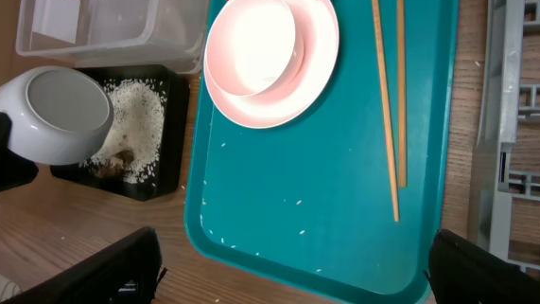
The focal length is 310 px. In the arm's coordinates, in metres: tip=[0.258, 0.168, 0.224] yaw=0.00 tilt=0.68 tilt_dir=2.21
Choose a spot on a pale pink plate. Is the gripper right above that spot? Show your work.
Pale pink plate: pixel (259, 111)
Going straight down, the gripper lands at: (395, 189)
Offset right in the image ≈ -0.153 m
Offset up in the image ≈ 0.086 m
Image right, in the arm's axes = (cos(yaw), sin(yaw)) = (cos(0.00), sin(0.00)) = (1.000, 0.000)
Image up, in the arm's axes = (-sin(yaw), cos(yaw)) = (0.000, 1.000)
Move = offset right × image right + offset up × image up = -0.153 × (1.000, 0.000) + 0.086 × (0.000, 1.000) = (-0.153, 0.086) m
New position = tip + move = (0.258, 0.168) + (-0.153, 0.086) = (0.105, 0.254) m
Length of the move = √((-0.153)² + 0.086²) = 0.176 m
Lined up (within 0.02 m)? 0.176 ≥ 0.02, so no
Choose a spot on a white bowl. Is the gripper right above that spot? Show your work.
White bowl: pixel (55, 103)
Going straight down, the gripper lands at: (395, 189)
Offset right in the image ≈ -0.328 m
Offset up in the image ≈ 0.087 m
Image right, in the arm's axes = (cos(yaw), sin(yaw)) = (cos(0.00), sin(0.00)) = (1.000, 0.000)
Image up, in the arm's axes = (-sin(yaw), cos(yaw)) = (0.000, 1.000)
Move = offset right × image right + offset up × image up = -0.328 × (1.000, 0.000) + 0.087 × (0.000, 1.000) = (-0.328, 0.087) m
New position = tip + move = (0.258, 0.168) + (-0.328, 0.087) = (-0.070, 0.255) m
Length of the move = √((-0.328)² + 0.087²) = 0.339 m
Lined up (within 0.02 m)? 0.339 ≥ 0.02, so no
